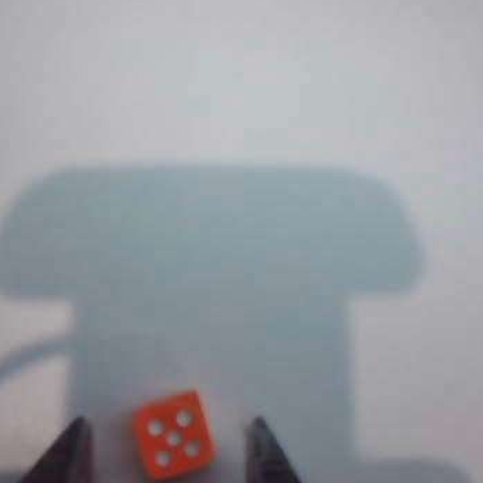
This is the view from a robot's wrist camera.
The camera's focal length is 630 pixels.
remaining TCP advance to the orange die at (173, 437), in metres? It's 0.006 metres.
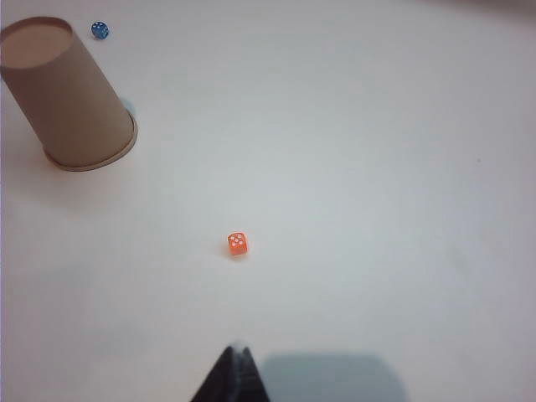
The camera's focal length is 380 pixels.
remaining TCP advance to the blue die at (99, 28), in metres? It's 0.349 metres.
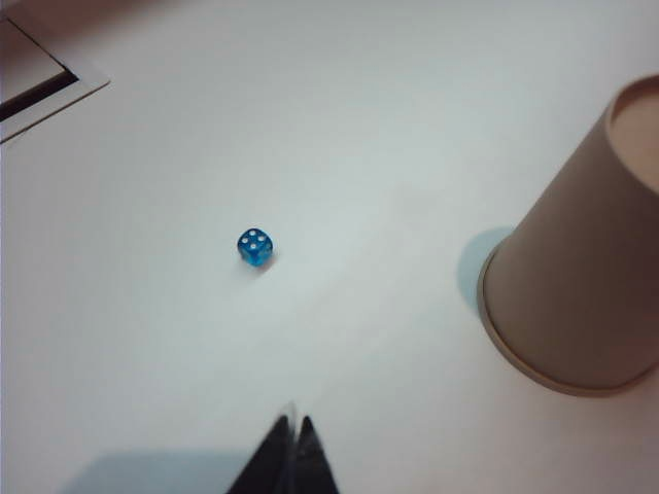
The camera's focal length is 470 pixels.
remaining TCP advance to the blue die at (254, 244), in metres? It's 0.111 metres.
